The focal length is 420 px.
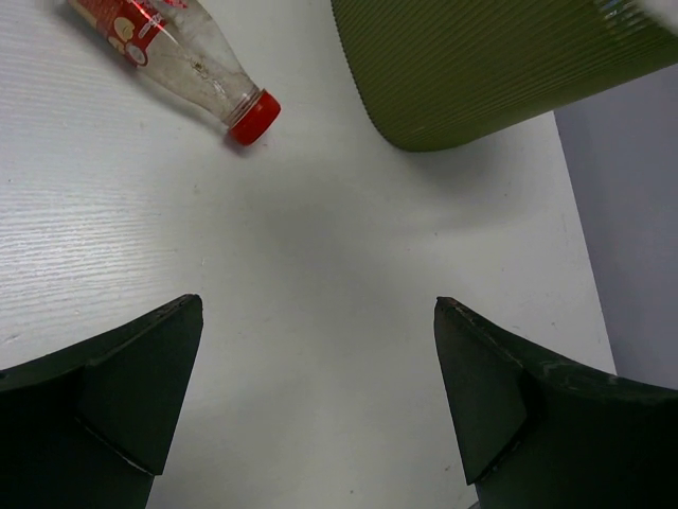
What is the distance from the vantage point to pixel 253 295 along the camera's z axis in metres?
0.297

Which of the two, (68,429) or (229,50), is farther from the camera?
(229,50)

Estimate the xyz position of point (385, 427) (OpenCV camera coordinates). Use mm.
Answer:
(45, 140, 344)

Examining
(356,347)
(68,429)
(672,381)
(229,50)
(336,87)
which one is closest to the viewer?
(68,429)

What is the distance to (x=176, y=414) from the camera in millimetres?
127

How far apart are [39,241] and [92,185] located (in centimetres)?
4.4

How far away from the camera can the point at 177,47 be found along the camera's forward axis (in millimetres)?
252

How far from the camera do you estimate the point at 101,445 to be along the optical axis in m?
0.087

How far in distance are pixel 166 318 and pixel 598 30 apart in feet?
0.957

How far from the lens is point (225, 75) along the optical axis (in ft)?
0.892

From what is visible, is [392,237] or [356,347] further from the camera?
[392,237]

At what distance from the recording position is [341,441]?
1.042 feet

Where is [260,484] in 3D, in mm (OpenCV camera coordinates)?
(-47, 150, 275)

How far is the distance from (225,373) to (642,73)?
354mm

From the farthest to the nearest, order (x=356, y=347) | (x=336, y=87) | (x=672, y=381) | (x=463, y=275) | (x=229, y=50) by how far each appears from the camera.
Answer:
(x=672, y=381) > (x=463, y=275) > (x=336, y=87) > (x=356, y=347) > (x=229, y=50)

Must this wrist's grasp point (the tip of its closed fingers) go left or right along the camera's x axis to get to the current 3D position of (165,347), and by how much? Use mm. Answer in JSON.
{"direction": "left", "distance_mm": 42}

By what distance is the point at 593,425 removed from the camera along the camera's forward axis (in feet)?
0.189

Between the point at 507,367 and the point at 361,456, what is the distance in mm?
275

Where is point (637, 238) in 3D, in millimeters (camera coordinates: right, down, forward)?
(466, -31, 625)

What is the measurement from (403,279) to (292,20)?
25.0cm

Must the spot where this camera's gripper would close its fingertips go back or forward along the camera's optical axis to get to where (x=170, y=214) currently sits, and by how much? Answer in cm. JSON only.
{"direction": "forward", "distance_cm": 12.3}

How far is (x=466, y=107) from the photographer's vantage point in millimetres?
333

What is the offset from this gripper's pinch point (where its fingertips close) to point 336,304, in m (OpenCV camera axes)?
(0.010, 0.021, 0.188)

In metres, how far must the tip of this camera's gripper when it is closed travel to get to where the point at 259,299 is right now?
0.156

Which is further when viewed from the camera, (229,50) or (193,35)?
(229,50)

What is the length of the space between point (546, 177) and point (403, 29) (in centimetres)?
36.5

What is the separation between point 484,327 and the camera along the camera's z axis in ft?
0.358
